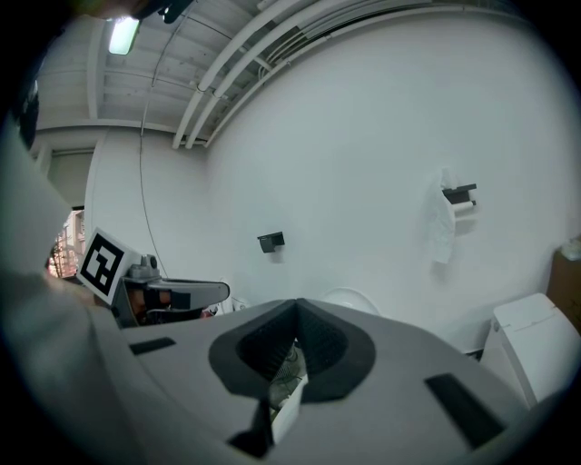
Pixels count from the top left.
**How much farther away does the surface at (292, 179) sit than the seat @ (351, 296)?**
18.1 inches more distance.

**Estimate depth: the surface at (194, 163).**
Roughly 64.2 inches from the viewpoint.

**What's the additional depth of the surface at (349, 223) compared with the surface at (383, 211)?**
Roughly 4.3 inches.

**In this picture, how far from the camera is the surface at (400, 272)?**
I'd estimate 23.7 inches.

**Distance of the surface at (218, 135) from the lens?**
60.1 inches.

